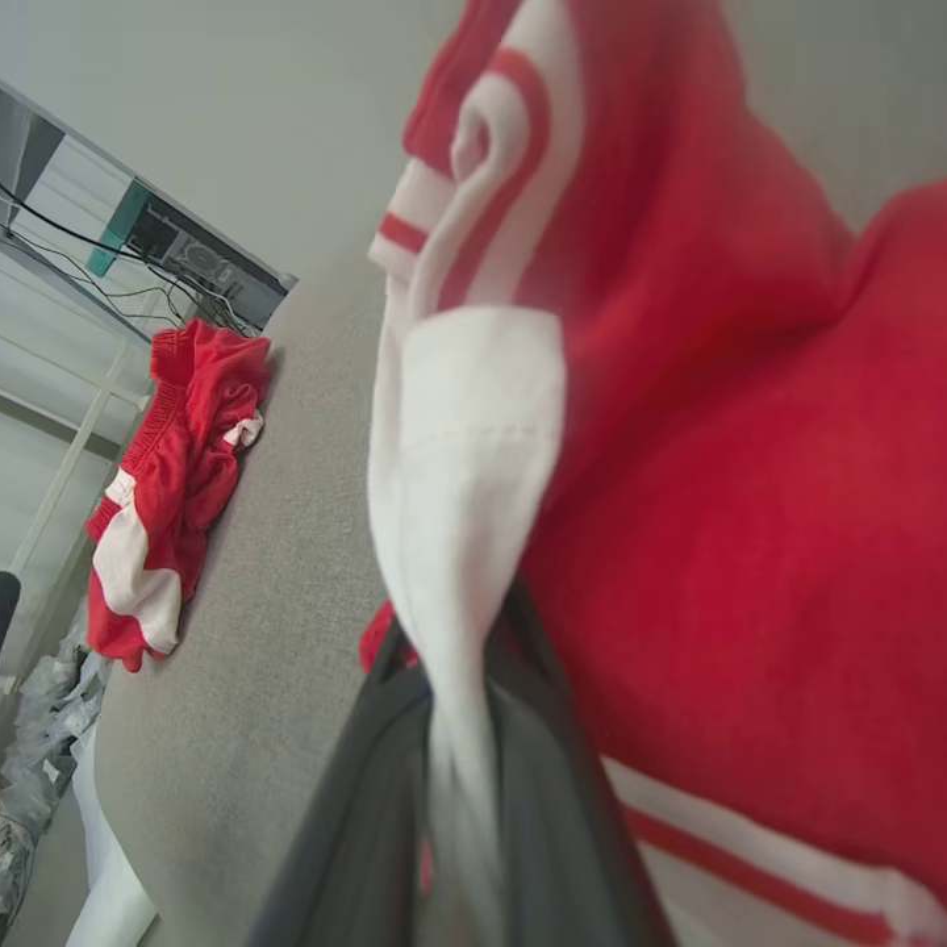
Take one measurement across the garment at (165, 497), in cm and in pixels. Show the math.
Real size ≈ 22.3 cm
Edge pixels: (108, 655), (227, 330)
Size in the image = sqrt((227 - 108)^2 + (655 - 330)^2) = 346 px
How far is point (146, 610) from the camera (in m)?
0.366
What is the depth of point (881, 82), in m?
0.149
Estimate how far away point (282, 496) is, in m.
0.331
